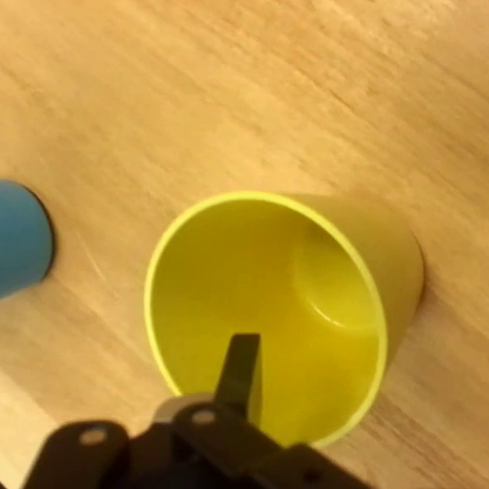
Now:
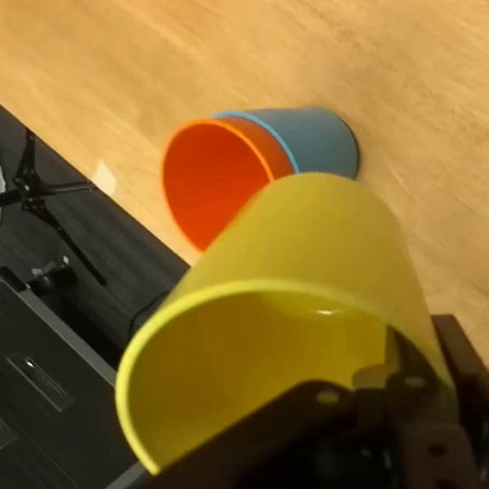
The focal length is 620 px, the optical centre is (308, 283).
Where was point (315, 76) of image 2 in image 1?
[9, 144]
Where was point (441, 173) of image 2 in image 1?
[141, 268]
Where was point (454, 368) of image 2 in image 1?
on the gripper
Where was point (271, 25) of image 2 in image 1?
out of view
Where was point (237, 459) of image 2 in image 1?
on the gripper
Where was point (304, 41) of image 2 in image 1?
out of view
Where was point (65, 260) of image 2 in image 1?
out of view
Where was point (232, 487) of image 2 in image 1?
on the gripper
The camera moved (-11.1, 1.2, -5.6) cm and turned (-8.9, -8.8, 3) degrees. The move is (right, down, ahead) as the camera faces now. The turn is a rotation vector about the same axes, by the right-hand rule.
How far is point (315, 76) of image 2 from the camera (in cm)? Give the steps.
In image 1: (9, 144)
Lens distortion: small
Corrected for the turn = (9, 144) rotated by (8.9, 8.8, -3) degrees = (100, 64)
Parallax in x = 100 - 315 = -215 px
Pixels from centre = 100 - 308 = -208 px
Depth = (focal length * move right - pixels from centre * move ahead) / parallax = (620 * (-11.1) - (-208) * (-5.6)) / (-215) = (-6882 - 1164.8) / (-215) = -8046.8 / (-215) = 37.4 cm
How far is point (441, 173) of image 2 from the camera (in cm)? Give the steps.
In image 1: (141, 268)
Lens distortion: small
Corrected for the turn = (141, 268) rotated by (8.9, 8.8, -3) degrees = (235, 178)
Parallax in x = 235 - 441 = -206 px
Pixels from centre = 235 - 308 = -73 px
Depth = (focal length * move right - pixels from centre * move ahead) / parallax = (620 * (-11.1) - (-73) * (-5.6)) / (-206) = (-6882 - 408.8) / (-206) = -7290.8 / (-206) = 35.4 cm
